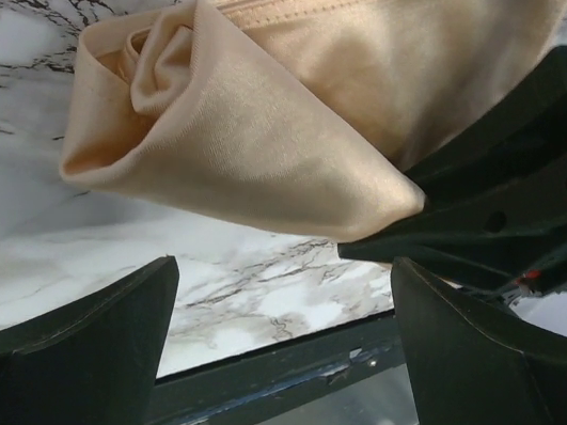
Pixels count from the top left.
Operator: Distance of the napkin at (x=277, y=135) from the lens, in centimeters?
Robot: 11.9 centimeters
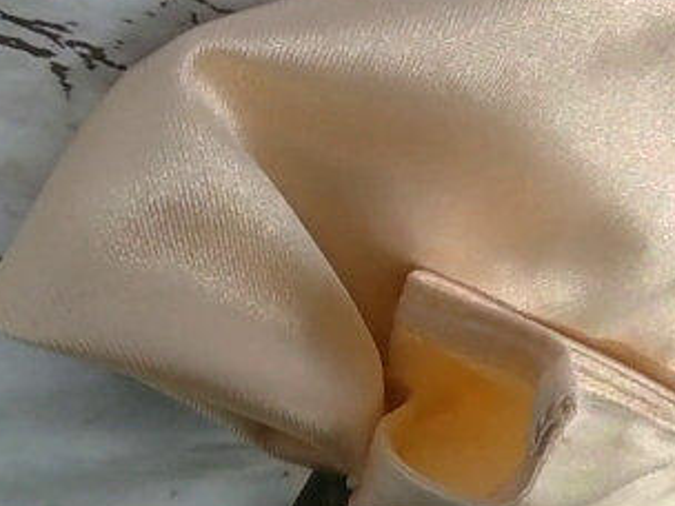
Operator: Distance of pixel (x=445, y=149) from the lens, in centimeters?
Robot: 11.5 centimeters
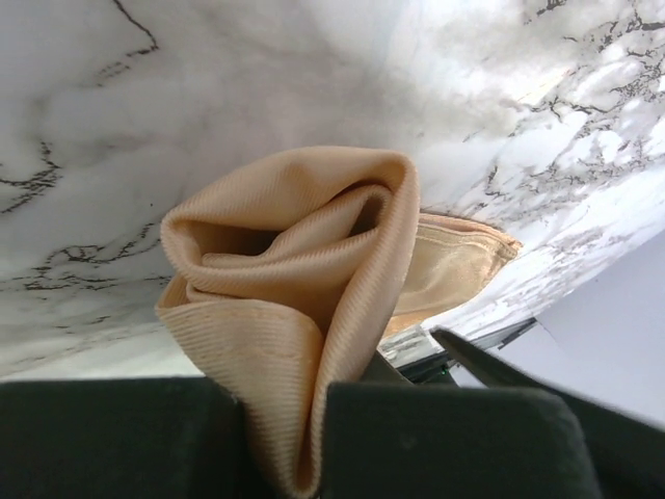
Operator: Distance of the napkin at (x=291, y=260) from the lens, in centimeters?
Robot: 7.9 centimeters
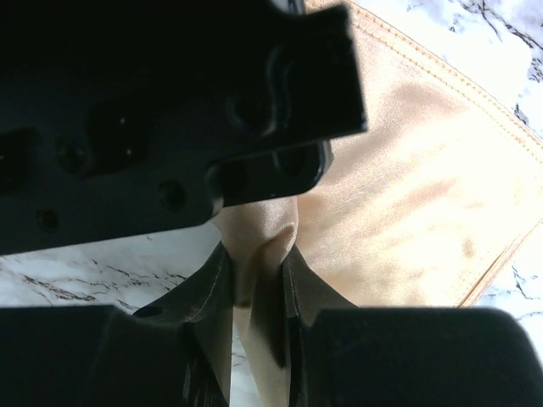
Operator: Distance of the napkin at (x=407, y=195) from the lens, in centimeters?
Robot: 15.7 centimeters
